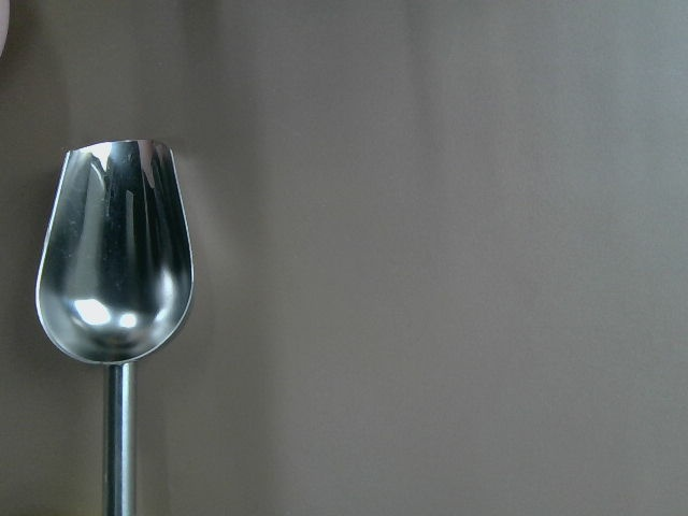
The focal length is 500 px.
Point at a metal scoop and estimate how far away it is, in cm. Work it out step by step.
Position in the image: (116, 259)
Opposite edges: (37, 308), (170, 337)
Apparent size = sqrt((170 - 37)**2 + (337 - 308)**2) = 136 px
True size ~ 8.2 cm
Distance from the camera = focal length * true size / apparent size = 500 * 8.2 / 136 = 30.1 cm
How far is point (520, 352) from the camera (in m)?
0.344
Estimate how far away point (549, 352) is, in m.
0.344
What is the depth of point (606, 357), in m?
0.343
